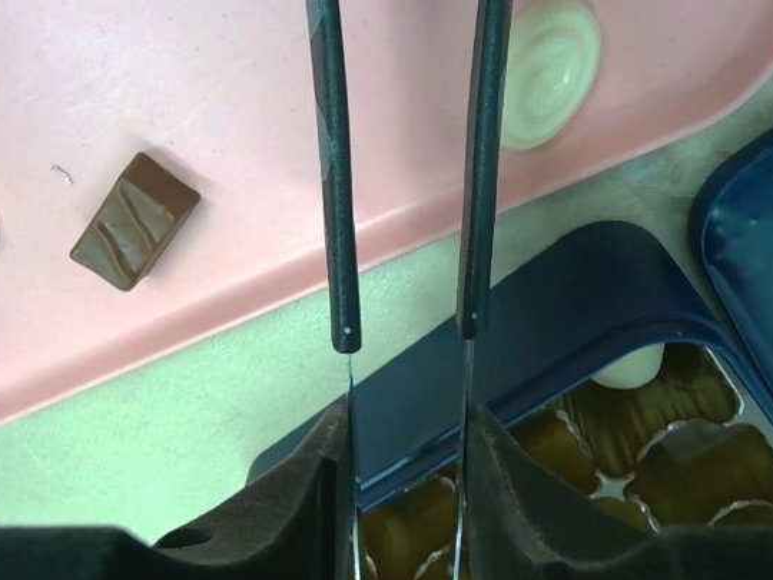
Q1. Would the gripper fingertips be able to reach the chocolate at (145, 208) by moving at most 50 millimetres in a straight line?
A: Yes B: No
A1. B

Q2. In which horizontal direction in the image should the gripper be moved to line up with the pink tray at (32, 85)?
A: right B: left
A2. B

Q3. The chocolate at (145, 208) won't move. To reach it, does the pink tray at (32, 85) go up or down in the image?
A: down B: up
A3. A

